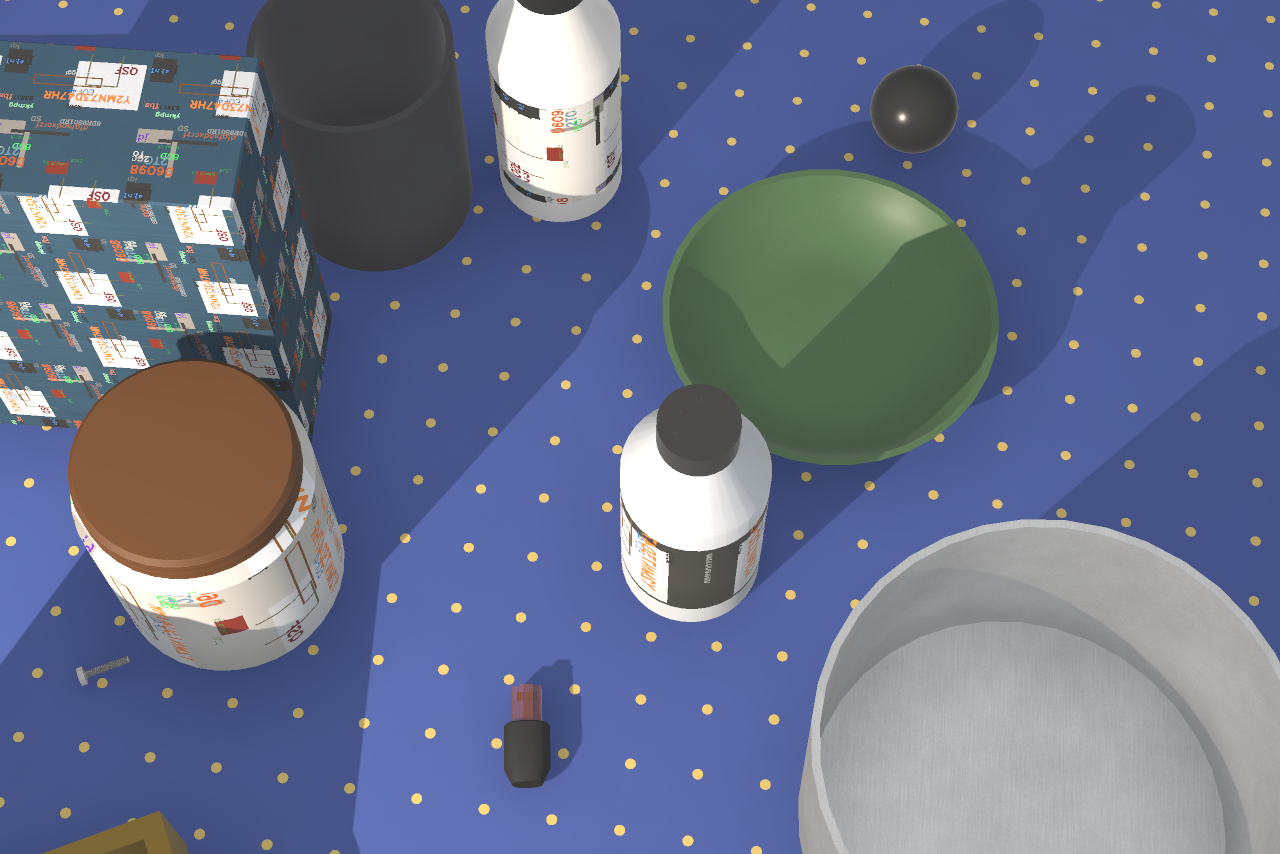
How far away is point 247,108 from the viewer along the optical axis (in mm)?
698

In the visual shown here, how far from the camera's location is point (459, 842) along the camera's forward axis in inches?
30.63

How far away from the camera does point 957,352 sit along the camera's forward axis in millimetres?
854

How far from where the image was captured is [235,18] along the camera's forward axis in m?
0.943

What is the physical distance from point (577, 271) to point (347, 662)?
0.652 feet

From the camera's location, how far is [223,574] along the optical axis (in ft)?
2.383

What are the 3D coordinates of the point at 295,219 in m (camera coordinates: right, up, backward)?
(-0.132, 0.080, -0.785)

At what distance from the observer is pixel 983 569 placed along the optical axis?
762mm

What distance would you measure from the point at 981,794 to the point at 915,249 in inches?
9.30

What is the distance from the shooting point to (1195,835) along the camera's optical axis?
77.6 cm

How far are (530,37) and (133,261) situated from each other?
18.0 cm

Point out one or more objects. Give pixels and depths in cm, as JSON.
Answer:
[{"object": "bottle", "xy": [693, 505], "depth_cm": 72.9}, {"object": "ball", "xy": [914, 109], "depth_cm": 88.0}]

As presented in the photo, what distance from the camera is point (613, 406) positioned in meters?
0.858

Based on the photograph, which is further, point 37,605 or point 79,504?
point 37,605

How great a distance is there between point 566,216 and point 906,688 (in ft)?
0.834

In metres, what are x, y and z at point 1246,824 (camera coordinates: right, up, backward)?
(0.223, -0.146, -0.751)

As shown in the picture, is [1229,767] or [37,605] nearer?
[1229,767]
